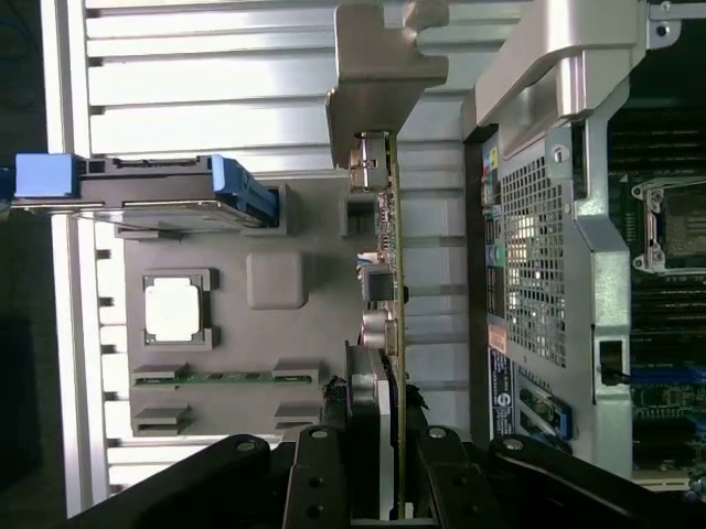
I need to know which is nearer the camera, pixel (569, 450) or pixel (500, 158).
pixel (569, 450)
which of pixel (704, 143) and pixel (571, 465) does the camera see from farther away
Pixel (704, 143), I'd say.
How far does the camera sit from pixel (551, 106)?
Somewhere near 8.5in.
